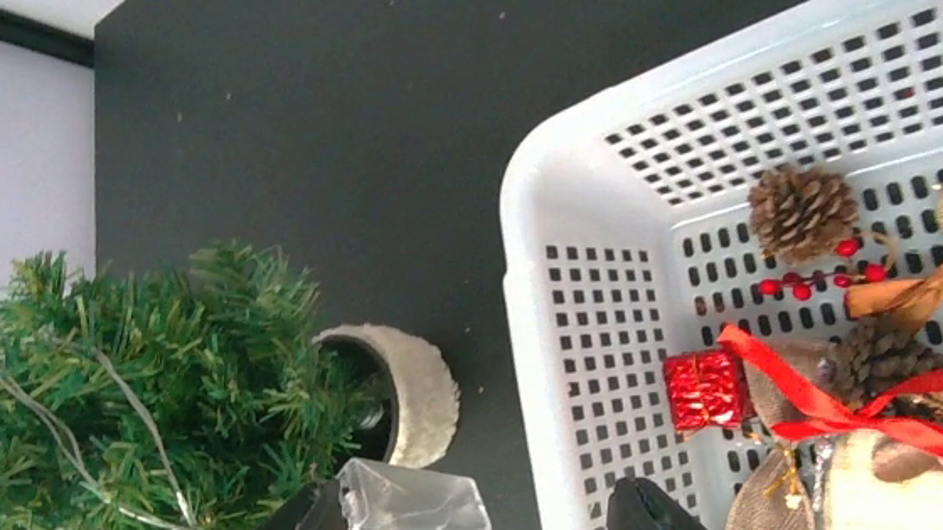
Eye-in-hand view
- In this picture, how far from the camera is the pine cone at <799, 209>?
- The camera sees the pine cone at <799, 209> at a depth of 284 millimetres.
- the small red gift box at <706, 387> how wide
- A grasp on the small red gift box at <706, 387> requires a jaw opening of about 34 millimetres.
- Find the depth of the small red gift box at <706, 387>.
- As far as I can tell, the small red gift box at <706, 387> is 301 millimetres from the camera.
